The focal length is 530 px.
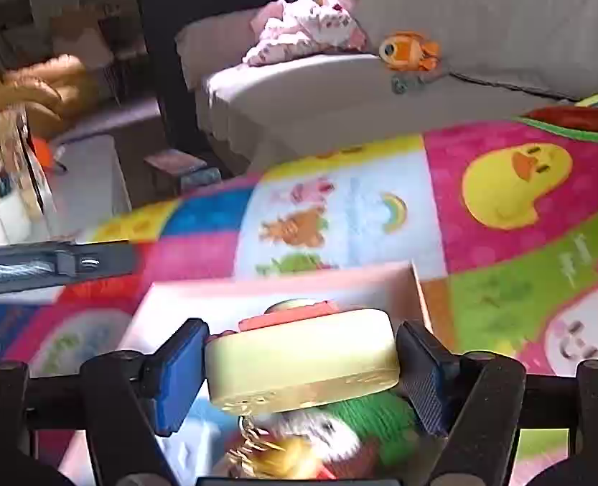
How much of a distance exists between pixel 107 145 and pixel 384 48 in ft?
2.91

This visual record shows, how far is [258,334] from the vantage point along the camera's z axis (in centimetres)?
12.3

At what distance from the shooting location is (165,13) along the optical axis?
7.354 feet

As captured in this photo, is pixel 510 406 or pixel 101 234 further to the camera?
pixel 101 234

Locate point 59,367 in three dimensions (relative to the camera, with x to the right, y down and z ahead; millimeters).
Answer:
(-206, 109, 422)

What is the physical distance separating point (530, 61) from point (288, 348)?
1.25 m

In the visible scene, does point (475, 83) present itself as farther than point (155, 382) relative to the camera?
Yes

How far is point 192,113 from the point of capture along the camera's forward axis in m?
2.37

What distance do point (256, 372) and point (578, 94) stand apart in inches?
44.89

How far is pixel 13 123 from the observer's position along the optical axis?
1004 millimetres

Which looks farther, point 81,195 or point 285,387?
point 81,195

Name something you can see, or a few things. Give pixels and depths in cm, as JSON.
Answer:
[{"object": "soft patchwork play mat", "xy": [573, 236], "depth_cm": 39.2}, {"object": "green knitted toy", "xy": [376, 423], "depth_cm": 28.0}]

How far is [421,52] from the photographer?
1.49 m

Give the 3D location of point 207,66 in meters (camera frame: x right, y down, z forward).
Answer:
(-0.382, -0.731, 2.133)

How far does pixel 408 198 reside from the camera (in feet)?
1.72

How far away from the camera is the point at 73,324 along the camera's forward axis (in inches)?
18.73

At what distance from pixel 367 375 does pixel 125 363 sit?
0.06 m

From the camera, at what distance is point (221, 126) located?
1.81 metres
